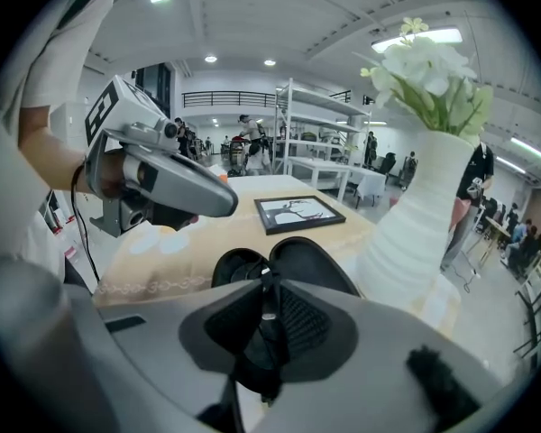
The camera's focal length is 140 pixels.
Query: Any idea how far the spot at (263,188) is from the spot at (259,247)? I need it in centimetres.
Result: I get 34 cm.
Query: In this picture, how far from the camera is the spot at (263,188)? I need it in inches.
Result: Looks like 21 in.
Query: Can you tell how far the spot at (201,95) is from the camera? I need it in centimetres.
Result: About 511 cm from the camera.
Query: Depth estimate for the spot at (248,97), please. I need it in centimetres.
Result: Its depth is about 575 cm.
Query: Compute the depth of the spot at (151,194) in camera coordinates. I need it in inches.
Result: The depth is 3 in.
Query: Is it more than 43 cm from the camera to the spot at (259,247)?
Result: no
